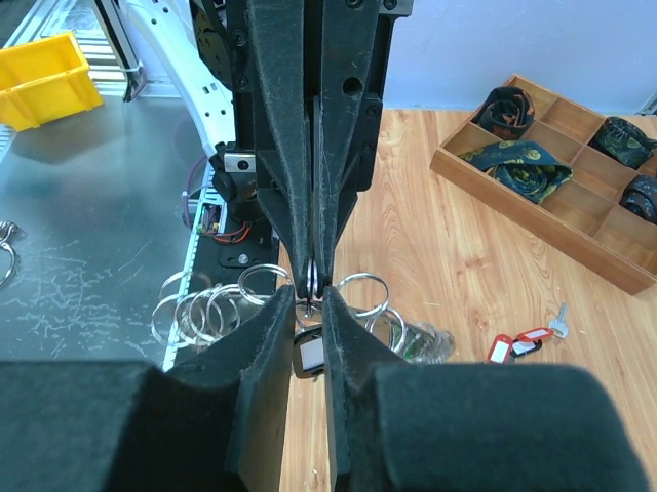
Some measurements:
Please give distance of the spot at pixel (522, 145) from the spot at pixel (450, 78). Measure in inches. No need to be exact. 9
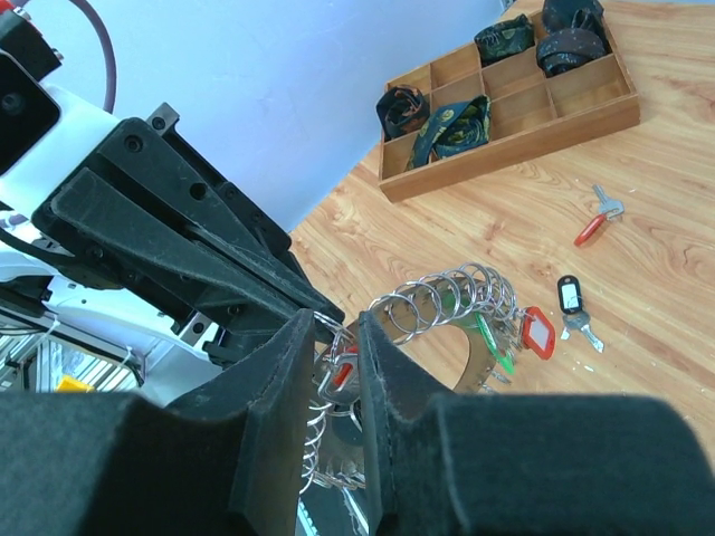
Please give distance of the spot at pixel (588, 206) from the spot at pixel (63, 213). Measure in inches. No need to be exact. 21
